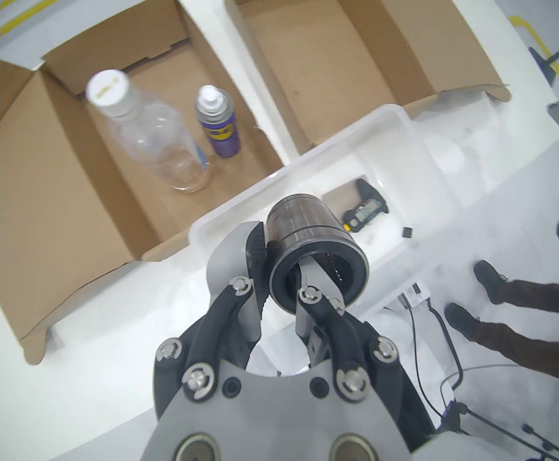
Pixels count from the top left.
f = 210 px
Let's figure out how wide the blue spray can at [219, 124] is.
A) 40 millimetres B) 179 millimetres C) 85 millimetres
A)
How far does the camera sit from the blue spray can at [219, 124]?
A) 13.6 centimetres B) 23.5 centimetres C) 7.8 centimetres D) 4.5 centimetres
B)
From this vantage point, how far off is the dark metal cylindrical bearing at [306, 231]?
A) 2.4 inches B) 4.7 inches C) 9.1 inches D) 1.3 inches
B)
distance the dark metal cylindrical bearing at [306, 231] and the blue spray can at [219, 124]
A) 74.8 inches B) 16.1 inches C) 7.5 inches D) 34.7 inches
C)
